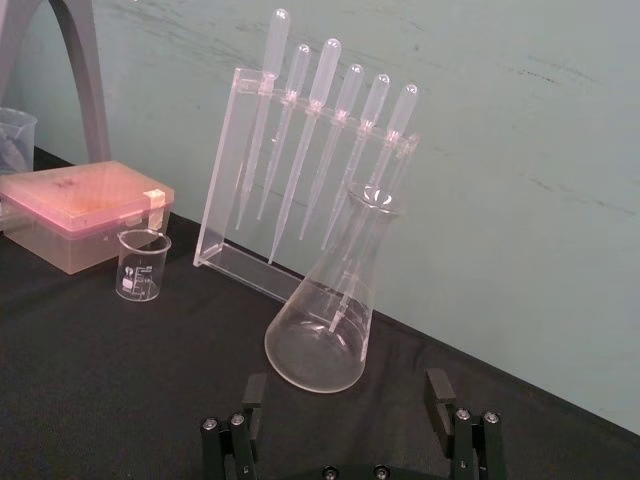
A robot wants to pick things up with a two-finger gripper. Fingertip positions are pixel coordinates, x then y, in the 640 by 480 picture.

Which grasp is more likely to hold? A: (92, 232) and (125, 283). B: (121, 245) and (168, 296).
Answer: B

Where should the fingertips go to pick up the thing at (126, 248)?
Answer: [[99, 266], [179, 273]]

